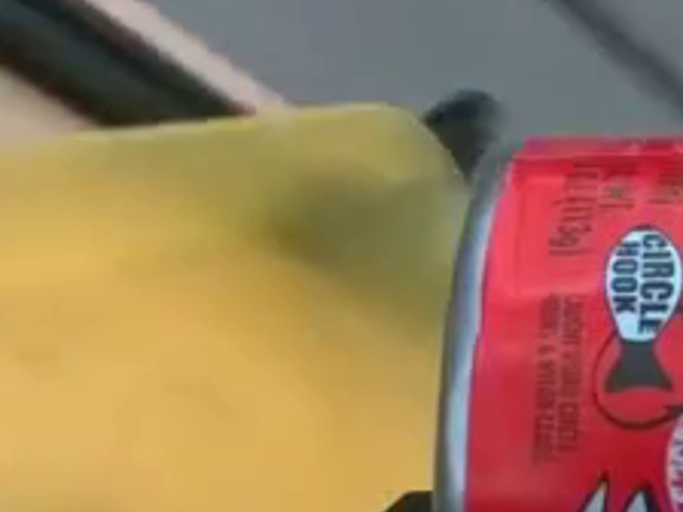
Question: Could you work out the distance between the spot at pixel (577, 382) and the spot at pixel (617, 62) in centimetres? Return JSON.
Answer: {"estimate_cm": 198}

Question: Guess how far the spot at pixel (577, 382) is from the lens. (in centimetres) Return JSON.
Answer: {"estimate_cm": 9}

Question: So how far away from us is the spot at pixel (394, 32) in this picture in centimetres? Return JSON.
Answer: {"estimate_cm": 167}

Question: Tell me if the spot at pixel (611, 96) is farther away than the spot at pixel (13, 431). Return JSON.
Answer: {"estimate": true}

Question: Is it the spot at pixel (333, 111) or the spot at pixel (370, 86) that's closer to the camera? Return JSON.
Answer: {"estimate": "spot at pixel (333, 111)"}

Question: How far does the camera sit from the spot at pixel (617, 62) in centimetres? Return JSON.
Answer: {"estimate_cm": 195}

